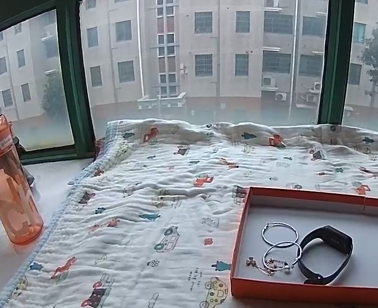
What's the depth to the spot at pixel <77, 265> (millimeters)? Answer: About 367 millimeters.
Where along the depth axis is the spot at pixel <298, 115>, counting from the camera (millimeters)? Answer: It's about 670 millimeters away.
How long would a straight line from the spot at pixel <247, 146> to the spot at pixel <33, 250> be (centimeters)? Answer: Just about 46.7 centimeters.
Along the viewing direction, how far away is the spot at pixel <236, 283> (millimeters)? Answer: 283 millimeters or so.
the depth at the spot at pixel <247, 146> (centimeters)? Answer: Looks like 64.0 centimeters.
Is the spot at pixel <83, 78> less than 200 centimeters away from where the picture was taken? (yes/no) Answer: Yes
